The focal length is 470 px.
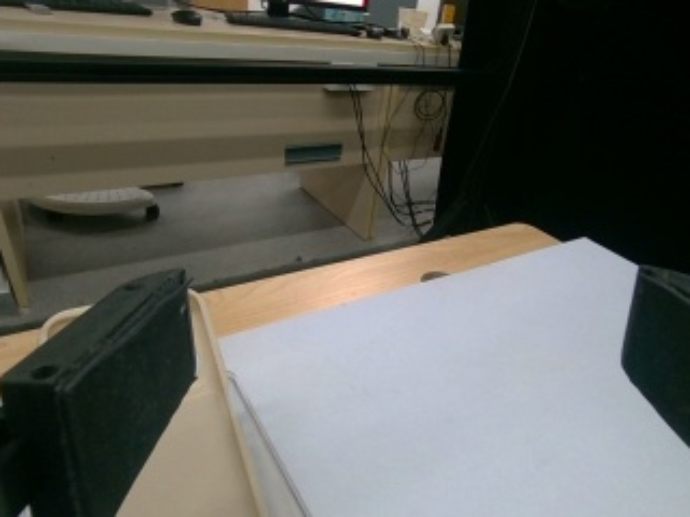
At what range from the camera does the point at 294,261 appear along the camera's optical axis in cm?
169.5

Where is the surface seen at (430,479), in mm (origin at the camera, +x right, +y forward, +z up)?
(55, 300, -143)

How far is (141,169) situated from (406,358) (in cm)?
117.3

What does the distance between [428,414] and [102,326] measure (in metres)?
0.311

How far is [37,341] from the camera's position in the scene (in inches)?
14.73

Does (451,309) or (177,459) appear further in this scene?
(451,309)

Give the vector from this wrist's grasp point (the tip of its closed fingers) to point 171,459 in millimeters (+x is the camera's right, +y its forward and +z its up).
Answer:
(-100, 122, -94)

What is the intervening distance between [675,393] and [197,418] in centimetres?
22.3

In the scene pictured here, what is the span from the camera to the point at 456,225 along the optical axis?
1.610 m

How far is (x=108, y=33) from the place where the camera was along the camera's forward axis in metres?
1.106

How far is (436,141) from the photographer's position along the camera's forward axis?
5.947 feet

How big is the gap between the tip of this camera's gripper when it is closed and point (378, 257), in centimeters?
46.6

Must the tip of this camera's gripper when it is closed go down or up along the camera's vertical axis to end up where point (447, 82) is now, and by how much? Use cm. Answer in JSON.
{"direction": "up", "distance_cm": 49.8}

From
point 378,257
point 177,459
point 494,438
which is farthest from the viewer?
point 378,257

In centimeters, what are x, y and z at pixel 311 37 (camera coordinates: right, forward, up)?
(-9.8, 138.6, 65.8)

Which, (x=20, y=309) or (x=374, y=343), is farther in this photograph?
(x=20, y=309)

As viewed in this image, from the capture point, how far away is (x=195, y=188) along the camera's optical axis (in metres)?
2.123

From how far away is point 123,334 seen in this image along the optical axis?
0.071 metres

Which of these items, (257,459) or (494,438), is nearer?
(257,459)

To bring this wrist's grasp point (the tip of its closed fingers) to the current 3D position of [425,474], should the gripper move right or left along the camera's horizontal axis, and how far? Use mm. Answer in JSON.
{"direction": "right", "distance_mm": 39}

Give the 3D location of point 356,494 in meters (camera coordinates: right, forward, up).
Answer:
(0.008, 0.286, -0.145)

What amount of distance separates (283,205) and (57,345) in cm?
204.6

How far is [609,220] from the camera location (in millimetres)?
1262

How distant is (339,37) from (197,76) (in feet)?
2.097

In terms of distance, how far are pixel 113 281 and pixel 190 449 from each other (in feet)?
4.599

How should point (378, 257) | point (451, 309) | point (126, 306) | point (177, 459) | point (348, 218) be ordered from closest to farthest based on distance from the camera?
1. point (126, 306)
2. point (177, 459)
3. point (451, 309)
4. point (378, 257)
5. point (348, 218)

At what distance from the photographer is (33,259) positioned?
5.019ft
